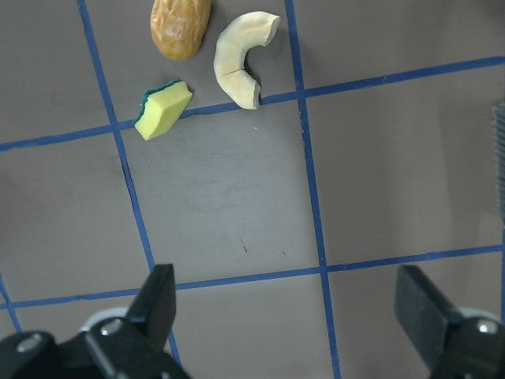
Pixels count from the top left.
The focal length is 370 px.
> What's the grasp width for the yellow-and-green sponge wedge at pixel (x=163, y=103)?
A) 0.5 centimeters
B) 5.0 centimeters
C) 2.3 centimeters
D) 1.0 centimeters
B
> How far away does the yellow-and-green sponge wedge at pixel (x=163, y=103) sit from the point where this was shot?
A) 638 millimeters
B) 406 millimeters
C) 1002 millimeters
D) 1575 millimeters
B
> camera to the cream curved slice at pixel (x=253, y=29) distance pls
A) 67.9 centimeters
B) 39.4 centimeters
B
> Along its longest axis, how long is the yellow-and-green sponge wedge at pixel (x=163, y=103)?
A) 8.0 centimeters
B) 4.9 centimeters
A
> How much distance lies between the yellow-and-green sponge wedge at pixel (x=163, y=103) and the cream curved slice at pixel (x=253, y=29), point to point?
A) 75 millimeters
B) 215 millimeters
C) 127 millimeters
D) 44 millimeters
C
